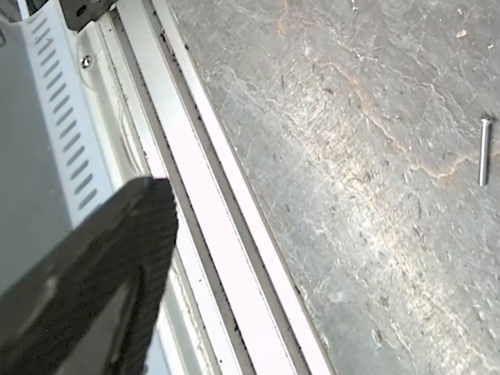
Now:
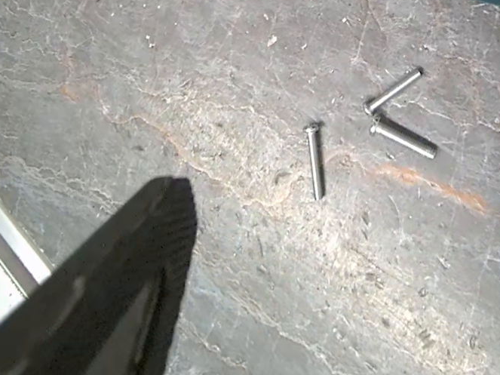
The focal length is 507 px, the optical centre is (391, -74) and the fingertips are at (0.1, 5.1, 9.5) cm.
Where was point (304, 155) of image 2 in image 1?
[473, 142]
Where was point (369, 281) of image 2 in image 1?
out of view
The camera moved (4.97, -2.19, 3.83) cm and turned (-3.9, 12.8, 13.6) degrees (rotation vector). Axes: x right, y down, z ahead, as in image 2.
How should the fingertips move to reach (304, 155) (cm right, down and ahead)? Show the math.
Match in image 1: (473, 142)
Lens distortion: small
With the camera's turn undone = (473, 142) rotated by (3.9, -12.8, -13.6) degrees = (402, 88)
Shift in x = 402 - 304 = 98 px
Pixels from centre = 402 - 391 = 11 px
Depth = (focal length * move right - pixels from centre * move ahead) / shift = (507 * 4.97 - 11 * 3.83) / 98 = (2519.79 - 42.13) / 98 = 2477.66 / 98 = 25.3 cm
Right of the camera ≈ -4.4 cm
Down from the camera ≈ 10.7 cm
Offset = (right, down, depth) - fingertips = (-4.4, 10.7, 25.3) - (0.1, 5.1, 9.5) = (-4.5, 5.6, 15.8) cm
Between the fingers? no
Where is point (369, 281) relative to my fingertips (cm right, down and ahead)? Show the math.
Match in image 1: out of view, so can't triangulate
Depth by eye ≈ 24.1 cm
Right of the camera ≈ -1.0 cm
Down from the camera ≈ 15.8 cm
Offset = (right, down, depth) - fingertips = (-1.0, 15.8, 24.1) - (0.1, 5.1, 9.5) = (-1.1, 10.7, 14.6) cm
Between the fingers? no
